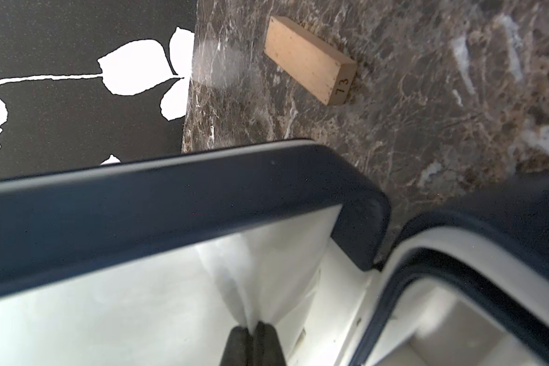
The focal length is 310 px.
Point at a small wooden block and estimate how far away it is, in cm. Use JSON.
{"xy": [319, 66], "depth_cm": 18.2}
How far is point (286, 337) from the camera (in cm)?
11.7
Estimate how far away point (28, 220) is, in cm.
6.3
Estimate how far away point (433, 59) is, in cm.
14.0
